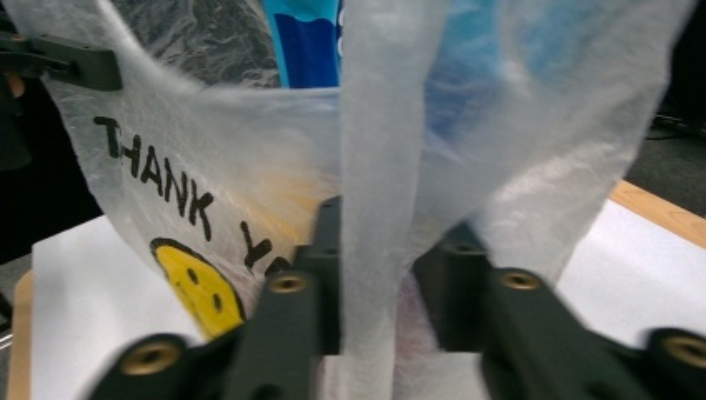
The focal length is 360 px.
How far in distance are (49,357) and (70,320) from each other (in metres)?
0.031

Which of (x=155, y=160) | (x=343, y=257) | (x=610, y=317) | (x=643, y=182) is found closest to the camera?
(x=343, y=257)

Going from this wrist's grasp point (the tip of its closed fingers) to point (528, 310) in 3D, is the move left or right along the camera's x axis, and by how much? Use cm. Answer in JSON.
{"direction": "right", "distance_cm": 2.2}

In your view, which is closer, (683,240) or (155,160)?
(155,160)

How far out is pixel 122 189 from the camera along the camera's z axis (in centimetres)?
22.8

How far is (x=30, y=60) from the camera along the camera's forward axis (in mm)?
196

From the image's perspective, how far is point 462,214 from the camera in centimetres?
9.5

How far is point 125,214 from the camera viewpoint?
0.236m

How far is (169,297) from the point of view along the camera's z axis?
1.057 ft

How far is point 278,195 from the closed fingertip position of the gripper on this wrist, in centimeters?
4.5

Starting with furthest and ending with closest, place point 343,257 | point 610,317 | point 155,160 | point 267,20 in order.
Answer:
point 610,317 > point 267,20 > point 155,160 > point 343,257

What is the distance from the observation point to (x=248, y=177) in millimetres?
146

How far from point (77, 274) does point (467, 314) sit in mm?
403

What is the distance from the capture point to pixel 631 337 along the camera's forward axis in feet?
0.851

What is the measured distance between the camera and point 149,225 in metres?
0.219

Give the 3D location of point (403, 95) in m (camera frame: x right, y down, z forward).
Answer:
(0.009, -0.019, 0.066)

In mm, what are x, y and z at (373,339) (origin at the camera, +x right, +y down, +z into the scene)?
(5, 31, 82)

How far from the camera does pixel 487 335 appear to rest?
70 mm

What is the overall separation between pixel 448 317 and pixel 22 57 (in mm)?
251

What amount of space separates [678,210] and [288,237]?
1.343 feet

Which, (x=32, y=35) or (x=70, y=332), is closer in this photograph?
(x=32, y=35)

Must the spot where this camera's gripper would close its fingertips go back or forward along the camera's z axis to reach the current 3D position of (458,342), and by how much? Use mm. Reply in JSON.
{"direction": "back", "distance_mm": 34}

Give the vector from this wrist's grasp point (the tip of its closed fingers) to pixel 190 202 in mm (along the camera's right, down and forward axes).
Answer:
(-90, -5, 69)

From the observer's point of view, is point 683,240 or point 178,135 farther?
point 683,240

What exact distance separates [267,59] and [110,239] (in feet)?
0.912

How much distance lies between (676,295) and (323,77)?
0.313 m

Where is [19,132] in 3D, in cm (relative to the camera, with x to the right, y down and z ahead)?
(-23.4, -4.8, 25.2)
